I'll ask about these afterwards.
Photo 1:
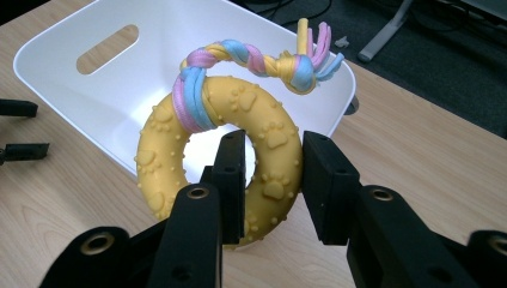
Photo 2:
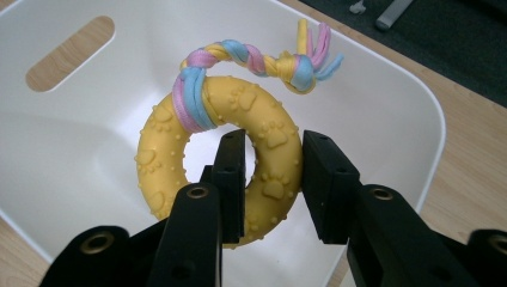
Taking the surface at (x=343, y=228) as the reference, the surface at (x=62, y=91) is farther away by 146 mm.
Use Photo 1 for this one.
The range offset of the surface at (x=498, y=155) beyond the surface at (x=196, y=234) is 304 mm.
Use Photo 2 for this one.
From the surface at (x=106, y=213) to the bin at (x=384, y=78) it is 270 mm.
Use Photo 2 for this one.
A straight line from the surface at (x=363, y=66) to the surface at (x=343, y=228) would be 129 mm long.
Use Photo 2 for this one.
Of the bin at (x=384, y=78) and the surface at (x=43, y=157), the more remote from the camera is the surface at (x=43, y=157).
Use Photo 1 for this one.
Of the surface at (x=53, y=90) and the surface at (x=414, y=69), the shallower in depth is the surface at (x=53, y=90).
